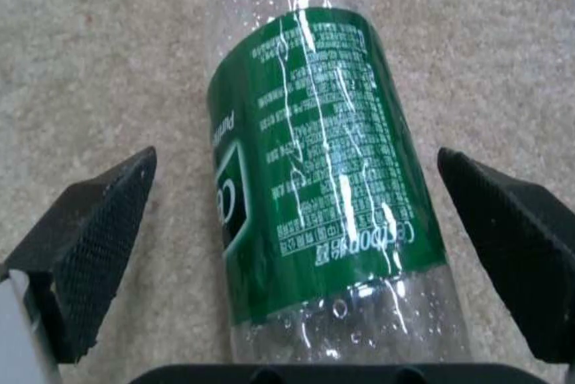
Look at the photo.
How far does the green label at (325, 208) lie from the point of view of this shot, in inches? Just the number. 3.6
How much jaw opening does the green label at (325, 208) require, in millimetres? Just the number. 66
